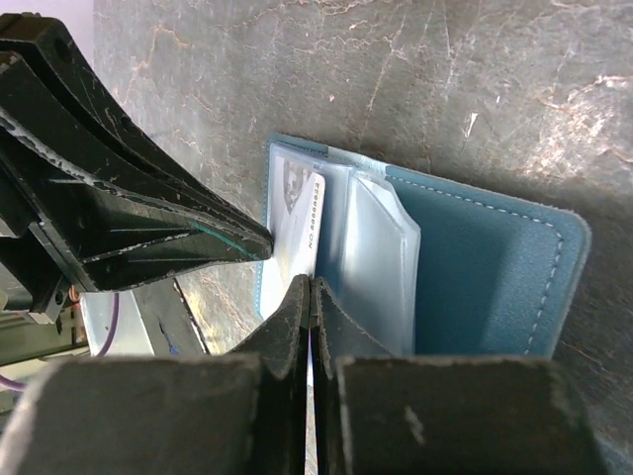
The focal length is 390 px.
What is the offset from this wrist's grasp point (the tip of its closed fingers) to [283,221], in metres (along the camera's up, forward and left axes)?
(0.026, 0.025, 0.012)

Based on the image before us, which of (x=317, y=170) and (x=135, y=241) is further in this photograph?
(x=135, y=241)

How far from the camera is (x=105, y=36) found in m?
0.472

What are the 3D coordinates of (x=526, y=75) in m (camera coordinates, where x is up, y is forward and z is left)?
(0.043, 0.101, -0.056)

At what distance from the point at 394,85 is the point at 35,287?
0.158 metres

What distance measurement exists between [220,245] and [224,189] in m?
0.081

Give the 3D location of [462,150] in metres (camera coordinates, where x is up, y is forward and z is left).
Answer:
(0.027, 0.117, -0.045)

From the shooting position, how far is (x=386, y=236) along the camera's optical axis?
12.3cm

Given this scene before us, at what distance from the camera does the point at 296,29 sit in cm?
17.5

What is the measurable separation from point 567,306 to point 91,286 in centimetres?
17.8

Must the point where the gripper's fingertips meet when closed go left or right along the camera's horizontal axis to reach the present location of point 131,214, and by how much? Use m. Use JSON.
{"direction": "left", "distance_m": 0.074}

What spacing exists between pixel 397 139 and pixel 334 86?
1.61 inches

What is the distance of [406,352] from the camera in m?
0.121

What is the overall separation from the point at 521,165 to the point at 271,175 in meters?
0.116

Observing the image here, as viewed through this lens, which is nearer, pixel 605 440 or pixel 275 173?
pixel 605 440

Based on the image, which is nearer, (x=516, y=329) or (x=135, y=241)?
(x=516, y=329)

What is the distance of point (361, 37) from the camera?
145 mm

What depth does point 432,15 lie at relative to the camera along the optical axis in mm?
121

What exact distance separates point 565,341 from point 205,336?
0.844ft

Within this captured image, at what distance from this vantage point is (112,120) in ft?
0.472

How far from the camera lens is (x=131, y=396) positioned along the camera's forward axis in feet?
0.105

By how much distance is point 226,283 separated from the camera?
0.260 metres

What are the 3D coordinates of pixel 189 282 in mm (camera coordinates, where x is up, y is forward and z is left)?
(-36, 319, 103)

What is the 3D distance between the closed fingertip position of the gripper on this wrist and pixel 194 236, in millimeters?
60

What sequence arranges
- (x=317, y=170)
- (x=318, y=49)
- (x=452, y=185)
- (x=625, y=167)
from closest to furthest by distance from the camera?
(x=625, y=167) → (x=452, y=185) → (x=317, y=170) → (x=318, y=49)

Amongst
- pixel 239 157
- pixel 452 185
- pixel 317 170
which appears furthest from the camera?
pixel 239 157

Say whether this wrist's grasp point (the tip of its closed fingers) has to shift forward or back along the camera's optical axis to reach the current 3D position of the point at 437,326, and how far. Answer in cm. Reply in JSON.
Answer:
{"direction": "back", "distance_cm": 2.4}
